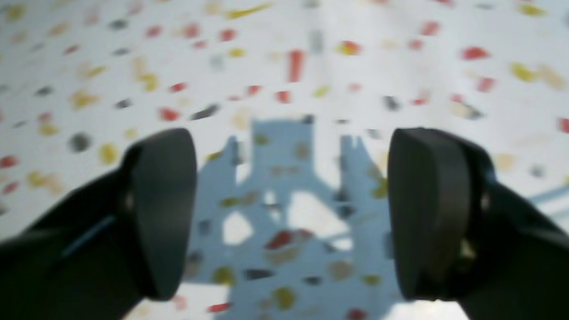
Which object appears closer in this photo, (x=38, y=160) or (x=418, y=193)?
(x=418, y=193)

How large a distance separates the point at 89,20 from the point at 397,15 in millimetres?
202

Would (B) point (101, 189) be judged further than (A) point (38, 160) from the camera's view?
No

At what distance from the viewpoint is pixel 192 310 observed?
0.227 metres

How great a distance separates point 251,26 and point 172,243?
18.3 centimetres

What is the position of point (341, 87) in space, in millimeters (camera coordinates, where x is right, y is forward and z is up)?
(32, 226, 40)

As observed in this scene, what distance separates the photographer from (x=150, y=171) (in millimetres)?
89

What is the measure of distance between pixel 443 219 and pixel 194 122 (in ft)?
0.638

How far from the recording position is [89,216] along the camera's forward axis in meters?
0.075

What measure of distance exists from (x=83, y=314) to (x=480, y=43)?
0.708 feet

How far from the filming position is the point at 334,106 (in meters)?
0.226

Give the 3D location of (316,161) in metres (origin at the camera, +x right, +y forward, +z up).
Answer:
(0.018, 0.223, -0.001)

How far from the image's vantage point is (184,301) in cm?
23.0

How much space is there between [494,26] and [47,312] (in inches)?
9.00

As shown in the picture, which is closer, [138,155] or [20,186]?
[138,155]

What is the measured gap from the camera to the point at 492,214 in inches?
2.90

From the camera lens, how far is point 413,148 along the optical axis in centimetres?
9.2

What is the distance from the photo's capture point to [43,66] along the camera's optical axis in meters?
0.287

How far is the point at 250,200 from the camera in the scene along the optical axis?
0.752ft

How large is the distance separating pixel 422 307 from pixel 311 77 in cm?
13.7

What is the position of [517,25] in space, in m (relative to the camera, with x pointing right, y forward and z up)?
(0.121, 0.207, 0.070)
